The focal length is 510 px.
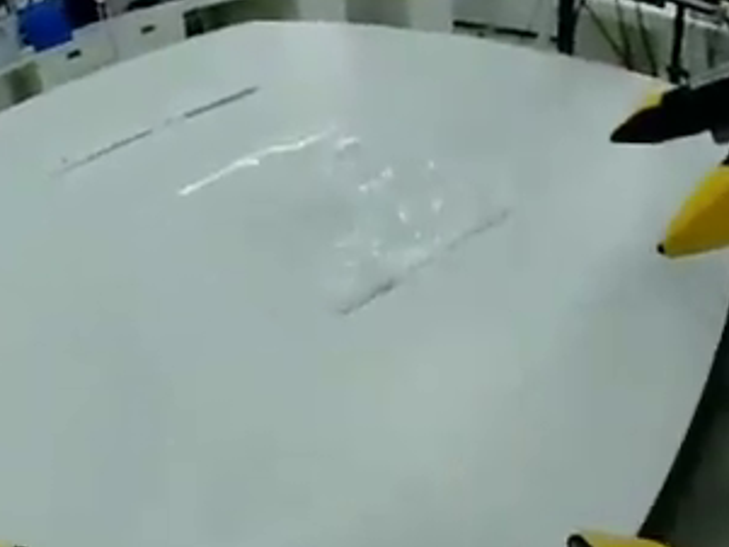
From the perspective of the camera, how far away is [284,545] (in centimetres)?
16.7

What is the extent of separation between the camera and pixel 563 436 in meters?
0.200

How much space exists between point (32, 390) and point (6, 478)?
59 mm

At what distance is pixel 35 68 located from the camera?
1851 mm

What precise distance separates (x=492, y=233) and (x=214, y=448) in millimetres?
218

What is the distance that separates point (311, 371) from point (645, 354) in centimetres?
17.1

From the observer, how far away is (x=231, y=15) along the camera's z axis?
3.110 metres

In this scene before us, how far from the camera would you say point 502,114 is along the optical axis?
51.2 cm

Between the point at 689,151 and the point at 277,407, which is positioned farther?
the point at 689,151

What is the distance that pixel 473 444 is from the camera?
20.1cm

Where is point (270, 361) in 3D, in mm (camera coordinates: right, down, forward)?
(-46, 43, 245)

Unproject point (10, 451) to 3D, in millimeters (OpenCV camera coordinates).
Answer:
(-172, 86, 197)

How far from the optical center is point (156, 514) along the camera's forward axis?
17.6 centimetres

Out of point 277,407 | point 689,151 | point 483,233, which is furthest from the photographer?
point 689,151

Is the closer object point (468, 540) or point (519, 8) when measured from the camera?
point (468, 540)

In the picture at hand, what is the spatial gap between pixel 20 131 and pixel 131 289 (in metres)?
0.615

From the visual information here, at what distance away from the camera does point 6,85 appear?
84.77 inches

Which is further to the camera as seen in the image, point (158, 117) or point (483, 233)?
point (158, 117)

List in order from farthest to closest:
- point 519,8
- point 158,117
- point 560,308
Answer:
point 519,8 → point 158,117 → point 560,308

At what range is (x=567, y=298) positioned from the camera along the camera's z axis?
272mm

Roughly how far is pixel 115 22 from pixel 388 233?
2451 mm

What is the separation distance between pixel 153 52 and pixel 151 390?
3.588ft

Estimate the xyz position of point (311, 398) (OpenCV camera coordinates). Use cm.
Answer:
(-2.3, 5.6, 22.6)
